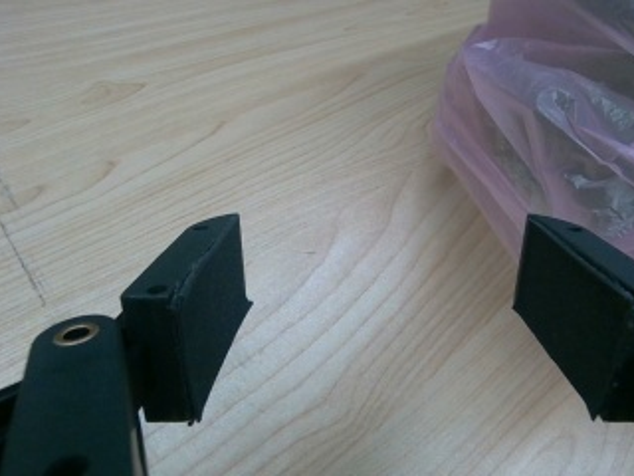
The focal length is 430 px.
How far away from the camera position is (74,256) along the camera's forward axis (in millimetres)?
185

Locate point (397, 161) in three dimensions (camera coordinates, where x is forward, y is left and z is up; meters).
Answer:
(0.242, -0.046, 0.043)

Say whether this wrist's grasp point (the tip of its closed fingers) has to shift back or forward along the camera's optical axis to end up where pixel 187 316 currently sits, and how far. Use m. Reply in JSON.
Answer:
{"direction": "back", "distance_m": 0.036}

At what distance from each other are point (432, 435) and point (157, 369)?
106mm

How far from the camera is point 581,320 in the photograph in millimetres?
79

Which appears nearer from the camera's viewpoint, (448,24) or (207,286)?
(207,286)

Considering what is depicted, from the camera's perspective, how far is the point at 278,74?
0.298m

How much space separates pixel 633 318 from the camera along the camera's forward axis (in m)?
0.067

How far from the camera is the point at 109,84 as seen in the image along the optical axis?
0.897ft

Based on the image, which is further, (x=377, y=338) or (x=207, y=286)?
(x=377, y=338)

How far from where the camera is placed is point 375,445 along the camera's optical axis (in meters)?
0.141

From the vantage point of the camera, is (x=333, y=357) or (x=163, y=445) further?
(x=333, y=357)

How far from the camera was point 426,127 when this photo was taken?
0.268 metres

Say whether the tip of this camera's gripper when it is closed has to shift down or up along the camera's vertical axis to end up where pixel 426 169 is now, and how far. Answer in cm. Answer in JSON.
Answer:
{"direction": "up", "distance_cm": 4.6}

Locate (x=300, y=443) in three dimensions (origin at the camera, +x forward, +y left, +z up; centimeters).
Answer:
(14.1, 0.5, -6.7)

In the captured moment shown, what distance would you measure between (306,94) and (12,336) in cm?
20.4

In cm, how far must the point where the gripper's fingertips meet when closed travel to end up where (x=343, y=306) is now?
6.8

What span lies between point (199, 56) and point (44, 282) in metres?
0.195

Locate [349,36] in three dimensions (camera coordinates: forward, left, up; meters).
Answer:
(0.348, -0.027, 0.164)

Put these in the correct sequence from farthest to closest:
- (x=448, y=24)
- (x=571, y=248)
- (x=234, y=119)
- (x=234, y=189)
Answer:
(x=448, y=24) > (x=234, y=119) > (x=234, y=189) > (x=571, y=248)

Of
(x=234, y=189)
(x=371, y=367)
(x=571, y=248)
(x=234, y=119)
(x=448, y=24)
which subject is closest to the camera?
(x=571, y=248)

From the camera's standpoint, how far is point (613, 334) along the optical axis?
7.1cm

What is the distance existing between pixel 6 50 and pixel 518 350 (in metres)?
0.347

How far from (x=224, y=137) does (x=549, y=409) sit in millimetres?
204

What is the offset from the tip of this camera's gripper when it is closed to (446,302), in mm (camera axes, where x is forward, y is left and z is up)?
(68, -38, -20)

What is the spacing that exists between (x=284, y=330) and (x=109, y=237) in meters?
0.089

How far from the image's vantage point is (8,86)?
0.863ft
